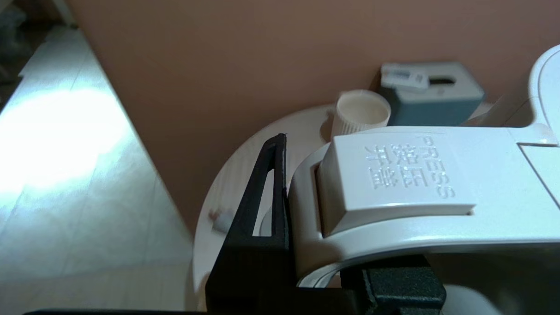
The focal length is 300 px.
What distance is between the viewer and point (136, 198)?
1.42m

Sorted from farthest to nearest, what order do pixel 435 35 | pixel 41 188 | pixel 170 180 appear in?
1. pixel 41 188
2. pixel 170 180
3. pixel 435 35

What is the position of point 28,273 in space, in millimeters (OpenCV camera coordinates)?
(-1011, 467, 1202)

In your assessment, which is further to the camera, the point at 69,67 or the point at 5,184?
the point at 69,67

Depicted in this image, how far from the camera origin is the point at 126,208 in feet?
4.55

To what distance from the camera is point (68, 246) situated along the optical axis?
1273 mm

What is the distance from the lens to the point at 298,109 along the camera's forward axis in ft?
2.19

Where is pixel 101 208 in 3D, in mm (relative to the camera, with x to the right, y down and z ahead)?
(-825, 238, 1387)

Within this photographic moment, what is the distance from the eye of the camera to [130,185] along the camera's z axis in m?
1.47

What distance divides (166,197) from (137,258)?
0.972 ft

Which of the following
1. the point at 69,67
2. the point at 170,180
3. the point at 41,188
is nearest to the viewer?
the point at 170,180

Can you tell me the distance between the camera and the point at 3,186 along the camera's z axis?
57.42 inches

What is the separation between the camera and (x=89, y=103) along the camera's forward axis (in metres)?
1.82

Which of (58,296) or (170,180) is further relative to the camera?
(58,296)

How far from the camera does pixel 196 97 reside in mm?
607

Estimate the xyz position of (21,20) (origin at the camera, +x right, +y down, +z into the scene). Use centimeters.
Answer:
(-199.3, -105.4, 232.8)

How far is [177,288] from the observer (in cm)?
117.5

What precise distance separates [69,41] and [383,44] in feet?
8.12

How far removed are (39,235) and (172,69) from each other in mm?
1241

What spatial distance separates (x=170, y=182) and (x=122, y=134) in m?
1.05

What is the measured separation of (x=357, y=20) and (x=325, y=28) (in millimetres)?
57

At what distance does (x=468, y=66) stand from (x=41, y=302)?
5.228ft

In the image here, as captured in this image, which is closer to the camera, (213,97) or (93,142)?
(213,97)
